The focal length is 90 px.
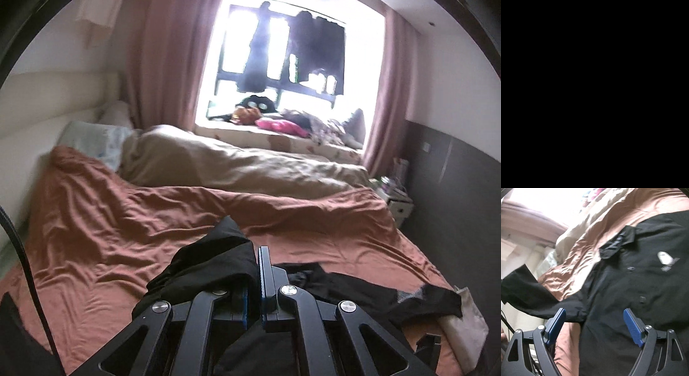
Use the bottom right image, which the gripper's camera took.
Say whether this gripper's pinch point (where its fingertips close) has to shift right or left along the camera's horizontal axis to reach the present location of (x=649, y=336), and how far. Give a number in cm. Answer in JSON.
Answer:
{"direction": "right", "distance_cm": 4.5}

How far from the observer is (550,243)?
133.5 centimetres

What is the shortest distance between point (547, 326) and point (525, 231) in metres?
1.76

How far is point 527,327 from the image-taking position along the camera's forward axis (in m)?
0.68

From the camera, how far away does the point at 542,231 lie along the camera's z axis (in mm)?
1136

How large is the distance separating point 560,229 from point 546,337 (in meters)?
1.52

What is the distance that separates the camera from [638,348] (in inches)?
5.30

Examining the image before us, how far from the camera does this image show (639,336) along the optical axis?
6.1 cm

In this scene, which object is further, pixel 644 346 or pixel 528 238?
pixel 528 238

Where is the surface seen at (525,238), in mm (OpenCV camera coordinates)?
(-1245, -790, 1135)

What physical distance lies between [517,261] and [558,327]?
1673mm

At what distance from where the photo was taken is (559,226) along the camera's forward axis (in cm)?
115.9

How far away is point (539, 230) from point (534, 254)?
487 mm

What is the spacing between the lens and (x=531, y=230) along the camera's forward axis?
1065mm

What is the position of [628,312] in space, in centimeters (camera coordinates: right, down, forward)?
(4.0, 3.6, 9.9)

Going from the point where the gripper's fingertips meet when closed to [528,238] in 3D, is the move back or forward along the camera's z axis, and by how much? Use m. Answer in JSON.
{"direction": "forward", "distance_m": 1.025}

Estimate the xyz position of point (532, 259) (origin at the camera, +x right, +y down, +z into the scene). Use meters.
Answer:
(-1.118, -0.405, 1.301)

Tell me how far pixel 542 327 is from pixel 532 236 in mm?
1709

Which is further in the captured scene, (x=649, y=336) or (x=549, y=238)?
(x=549, y=238)

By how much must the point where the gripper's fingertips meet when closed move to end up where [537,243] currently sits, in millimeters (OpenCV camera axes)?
(-1023, -737, 1141)

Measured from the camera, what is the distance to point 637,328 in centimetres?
6.8

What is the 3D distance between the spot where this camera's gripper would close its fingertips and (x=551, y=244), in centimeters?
158.7

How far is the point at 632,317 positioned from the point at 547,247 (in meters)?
1.69

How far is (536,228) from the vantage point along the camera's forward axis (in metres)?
1.07

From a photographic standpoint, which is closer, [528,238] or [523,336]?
[523,336]
